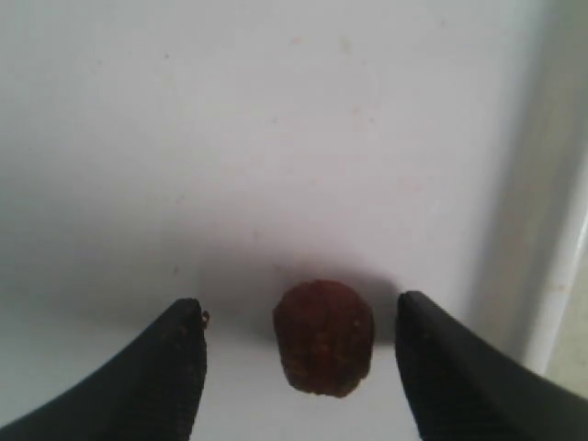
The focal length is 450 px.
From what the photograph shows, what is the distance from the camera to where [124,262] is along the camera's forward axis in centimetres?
13.4

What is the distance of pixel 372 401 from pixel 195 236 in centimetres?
7.3

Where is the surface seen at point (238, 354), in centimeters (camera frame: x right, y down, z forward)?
(-1.6, 4.6, 13.8)

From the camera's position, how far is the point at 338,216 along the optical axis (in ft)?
0.41

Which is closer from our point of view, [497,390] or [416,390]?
[497,390]

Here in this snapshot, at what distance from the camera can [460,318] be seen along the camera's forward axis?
12.9cm

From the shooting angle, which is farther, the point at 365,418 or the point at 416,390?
the point at 365,418

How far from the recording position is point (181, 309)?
108mm

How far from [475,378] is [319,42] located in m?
0.08

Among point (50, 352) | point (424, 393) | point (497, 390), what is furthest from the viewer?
point (50, 352)

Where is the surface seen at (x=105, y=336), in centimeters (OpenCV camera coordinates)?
(-5.8, 4.2, 14.1)

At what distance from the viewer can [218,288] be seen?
13.3 cm

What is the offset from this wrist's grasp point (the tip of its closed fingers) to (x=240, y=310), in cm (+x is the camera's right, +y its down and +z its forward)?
(-1.7, -0.1, 1.4)

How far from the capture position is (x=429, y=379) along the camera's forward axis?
0.10m

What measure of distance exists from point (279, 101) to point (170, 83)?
0.03 metres

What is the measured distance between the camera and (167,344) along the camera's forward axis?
0.09m

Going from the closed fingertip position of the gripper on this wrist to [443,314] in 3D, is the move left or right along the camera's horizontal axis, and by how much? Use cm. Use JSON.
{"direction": "right", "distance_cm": 3.2}

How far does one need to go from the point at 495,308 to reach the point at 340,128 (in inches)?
2.60

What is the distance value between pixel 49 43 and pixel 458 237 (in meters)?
0.12

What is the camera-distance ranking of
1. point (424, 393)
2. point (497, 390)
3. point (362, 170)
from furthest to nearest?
point (362, 170)
point (424, 393)
point (497, 390)

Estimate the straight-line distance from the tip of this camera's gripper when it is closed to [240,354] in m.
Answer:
0.03

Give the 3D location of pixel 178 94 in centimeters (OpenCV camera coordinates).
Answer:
(-3.0, -2.9, 12.0)

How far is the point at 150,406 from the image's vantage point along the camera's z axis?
8.1 cm

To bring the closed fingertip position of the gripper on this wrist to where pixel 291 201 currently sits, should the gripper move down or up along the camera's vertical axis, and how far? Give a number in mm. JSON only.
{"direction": "up", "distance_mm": 34}

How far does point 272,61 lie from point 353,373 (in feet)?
0.27

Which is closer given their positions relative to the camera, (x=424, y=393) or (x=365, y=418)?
(x=424, y=393)

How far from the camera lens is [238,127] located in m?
0.12
